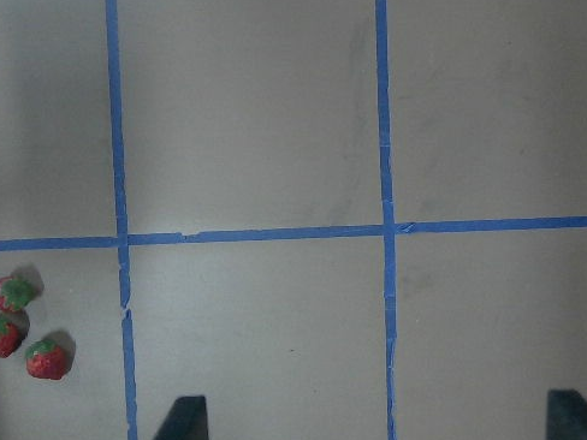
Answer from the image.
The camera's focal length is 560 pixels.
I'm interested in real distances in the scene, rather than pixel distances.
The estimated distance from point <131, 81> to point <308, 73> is 15.8 cm.
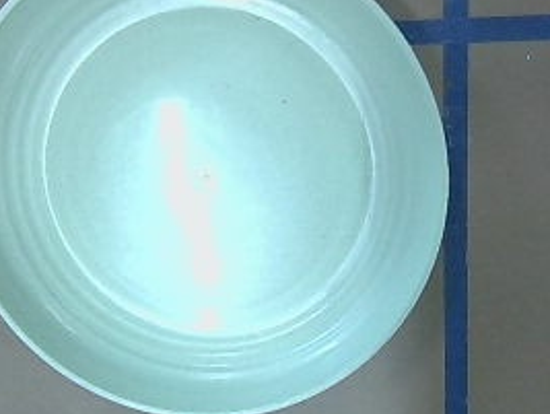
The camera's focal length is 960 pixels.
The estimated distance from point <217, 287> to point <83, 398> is 8.5 cm.
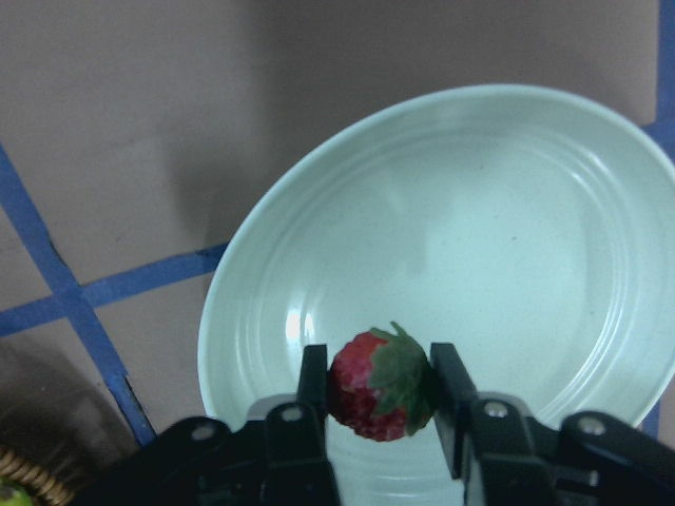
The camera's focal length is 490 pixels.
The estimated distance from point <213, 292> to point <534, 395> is 15.5 cm.
